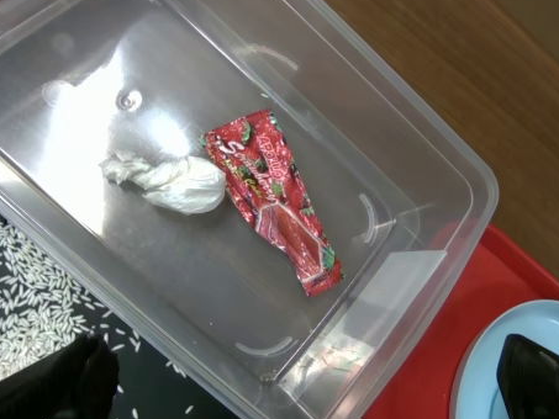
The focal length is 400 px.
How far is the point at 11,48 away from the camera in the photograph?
0.285 metres

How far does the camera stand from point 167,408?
0.837 feet

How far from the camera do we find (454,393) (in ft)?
0.958

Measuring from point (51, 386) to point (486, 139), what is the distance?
14.95 inches

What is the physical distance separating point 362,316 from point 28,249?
8.34 inches

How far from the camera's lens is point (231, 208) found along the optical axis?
28.9 centimetres

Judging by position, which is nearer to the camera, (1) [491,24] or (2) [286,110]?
(2) [286,110]

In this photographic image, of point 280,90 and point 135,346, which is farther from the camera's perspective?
point 280,90

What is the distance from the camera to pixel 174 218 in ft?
0.920

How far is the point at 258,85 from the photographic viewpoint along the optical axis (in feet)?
1.028

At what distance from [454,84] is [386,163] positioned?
137 millimetres

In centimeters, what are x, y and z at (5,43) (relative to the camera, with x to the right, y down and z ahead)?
(-18.5, -11.3, 28.5)

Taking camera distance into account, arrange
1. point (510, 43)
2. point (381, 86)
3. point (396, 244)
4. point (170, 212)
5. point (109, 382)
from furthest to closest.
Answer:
point (510, 43) > point (396, 244) > point (170, 212) > point (381, 86) > point (109, 382)

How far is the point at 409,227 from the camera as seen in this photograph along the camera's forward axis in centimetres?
30.4

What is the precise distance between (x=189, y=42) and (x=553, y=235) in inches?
14.10

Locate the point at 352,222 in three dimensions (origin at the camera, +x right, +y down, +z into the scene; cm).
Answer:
(5.6, 1.0, 30.6)

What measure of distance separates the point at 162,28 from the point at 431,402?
0.347 m

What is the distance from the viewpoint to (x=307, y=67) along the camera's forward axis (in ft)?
0.893

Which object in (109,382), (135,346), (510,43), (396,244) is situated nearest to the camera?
(109,382)

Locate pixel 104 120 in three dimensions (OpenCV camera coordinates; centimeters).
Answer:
(-12.1, -6.2, 28.7)

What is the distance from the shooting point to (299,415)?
0.684ft

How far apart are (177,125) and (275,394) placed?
0.649ft

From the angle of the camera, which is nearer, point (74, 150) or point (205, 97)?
point (74, 150)
